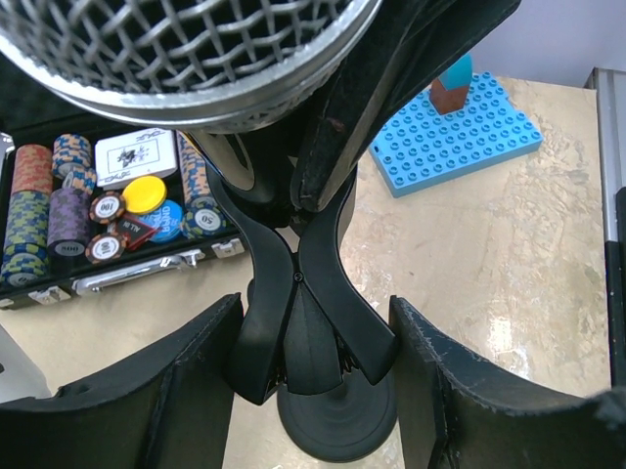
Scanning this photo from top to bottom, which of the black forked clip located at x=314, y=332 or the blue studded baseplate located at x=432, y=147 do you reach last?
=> the black forked clip
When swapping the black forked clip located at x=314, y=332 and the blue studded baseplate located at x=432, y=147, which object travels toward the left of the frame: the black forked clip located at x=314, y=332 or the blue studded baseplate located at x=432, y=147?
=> the blue studded baseplate
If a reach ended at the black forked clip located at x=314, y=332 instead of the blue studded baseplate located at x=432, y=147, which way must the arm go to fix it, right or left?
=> right
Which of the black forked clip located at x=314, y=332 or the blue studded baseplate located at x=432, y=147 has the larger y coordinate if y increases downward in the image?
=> the black forked clip
